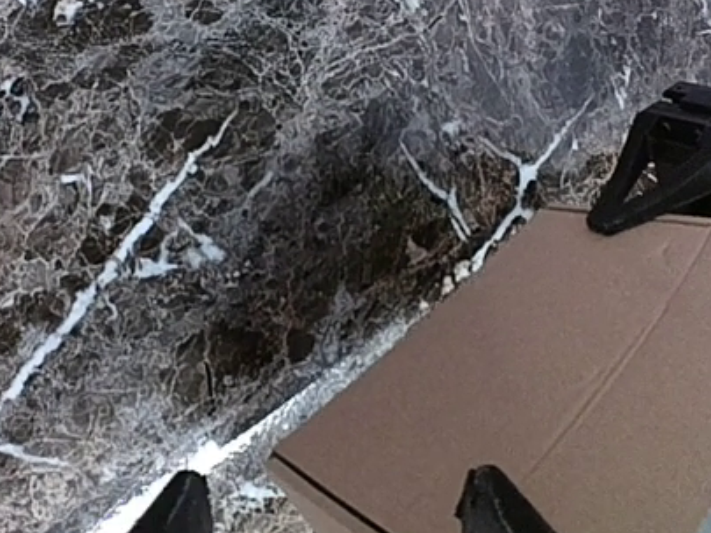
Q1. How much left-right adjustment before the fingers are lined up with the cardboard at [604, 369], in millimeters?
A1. right by 84

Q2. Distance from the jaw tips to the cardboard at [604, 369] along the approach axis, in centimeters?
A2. 7.1

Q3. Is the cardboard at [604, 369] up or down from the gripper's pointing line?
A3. down

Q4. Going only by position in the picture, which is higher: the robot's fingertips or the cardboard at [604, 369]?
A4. the cardboard at [604, 369]

